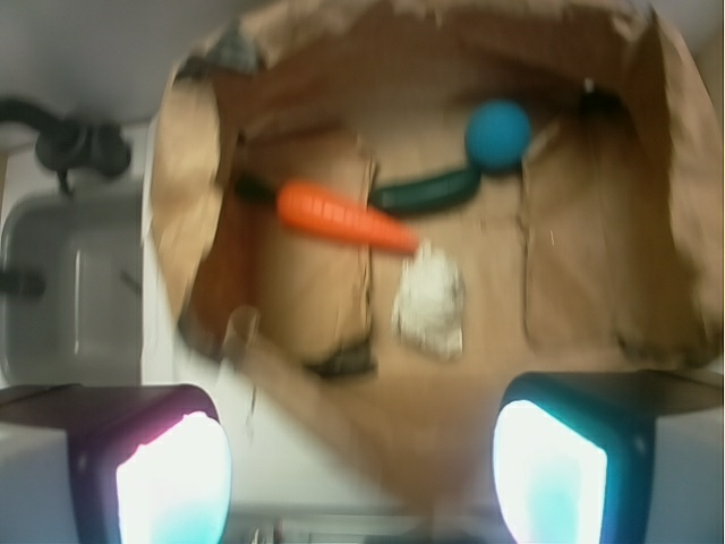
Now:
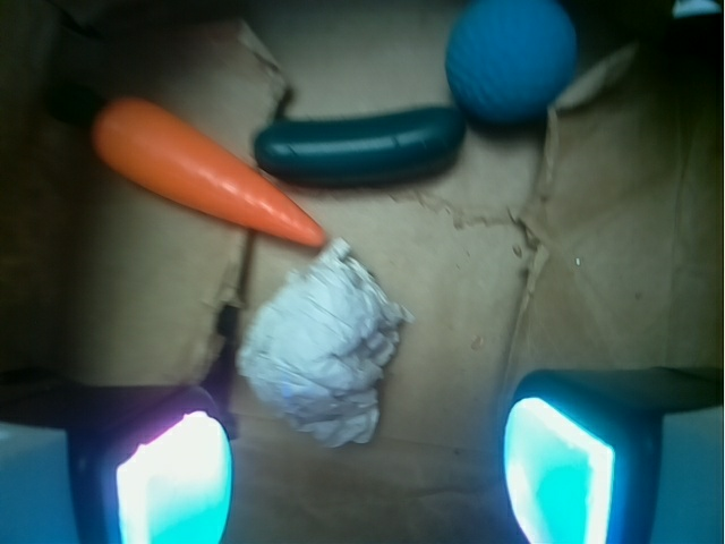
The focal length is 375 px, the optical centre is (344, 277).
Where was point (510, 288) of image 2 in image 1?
[518, 256]
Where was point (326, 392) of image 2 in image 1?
[443, 312]
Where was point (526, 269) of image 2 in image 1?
[525, 245]
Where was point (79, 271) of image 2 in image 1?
[258, 287]
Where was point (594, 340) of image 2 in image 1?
[569, 276]
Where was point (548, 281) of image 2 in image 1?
[538, 249]
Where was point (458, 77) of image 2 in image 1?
[474, 151]
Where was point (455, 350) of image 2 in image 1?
[495, 295]
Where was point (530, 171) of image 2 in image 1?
[517, 192]
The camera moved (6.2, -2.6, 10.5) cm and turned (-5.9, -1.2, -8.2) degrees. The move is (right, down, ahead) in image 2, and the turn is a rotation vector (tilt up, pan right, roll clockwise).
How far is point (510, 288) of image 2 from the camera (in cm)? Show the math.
Match in image 1: (518, 256)
Lens distortion: small
With the camera's turn undone = (518, 256) rotated by (5.9, 1.2, 8.2) degrees = (533, 243)
Parallax in y = 243 - 288 = -45 px
Pixels from centre = 243 - 277 = -34 px
Depth = (focal length × move down - pixels from centre × move ahead) / parallax = (375 × (-2.6) - (-34) × 10.5) / (-45) = (-975 - (-357)) / (-45) = -618 / (-45) = 13.7 cm
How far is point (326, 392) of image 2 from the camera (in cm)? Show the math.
Match in image 1: (443, 312)
Lens distortion: small
With the camera's turn undone = (443, 312) rotated by (5.9, 1.2, 8.2) degrees = (448, 288)
Parallax in x = 448 - 326 = 122 px
Pixels from centre = 448 - 344 = 104 px
Depth = (focal length × move right - pixels from centre × move ahead) / parallax = (375 × 6.2 - 104 × 10.5) / 122 = (2325 - 1092) / 122 = 1233 / 122 = 10.1 cm
